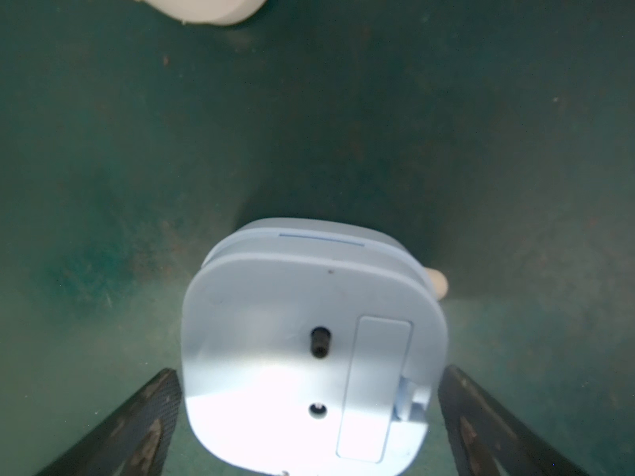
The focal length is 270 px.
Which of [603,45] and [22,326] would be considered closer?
[603,45]

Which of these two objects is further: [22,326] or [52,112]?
[22,326]

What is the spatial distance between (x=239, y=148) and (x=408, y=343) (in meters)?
0.09

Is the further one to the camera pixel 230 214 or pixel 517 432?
pixel 230 214

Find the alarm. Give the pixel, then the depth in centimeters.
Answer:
(288, 329), 8.8 centimeters

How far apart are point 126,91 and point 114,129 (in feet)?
0.05

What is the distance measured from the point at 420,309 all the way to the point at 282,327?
0.04 m

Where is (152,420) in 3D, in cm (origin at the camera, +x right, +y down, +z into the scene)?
(-5.4, 5.5, 8.5)

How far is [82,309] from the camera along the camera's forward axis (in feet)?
0.45

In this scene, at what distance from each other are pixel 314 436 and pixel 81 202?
0.460 feet

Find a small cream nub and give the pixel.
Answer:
(438,284)

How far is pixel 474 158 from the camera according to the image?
0.11 m

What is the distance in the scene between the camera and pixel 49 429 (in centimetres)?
16.5

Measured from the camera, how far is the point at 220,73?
0.10 metres

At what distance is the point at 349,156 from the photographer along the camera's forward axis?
11.0 cm

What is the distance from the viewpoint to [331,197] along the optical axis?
4.51 inches

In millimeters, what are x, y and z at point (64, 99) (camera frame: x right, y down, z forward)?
(-108, -55, 107)

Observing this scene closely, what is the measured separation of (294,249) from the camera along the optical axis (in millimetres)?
85

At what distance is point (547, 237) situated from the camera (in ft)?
0.38
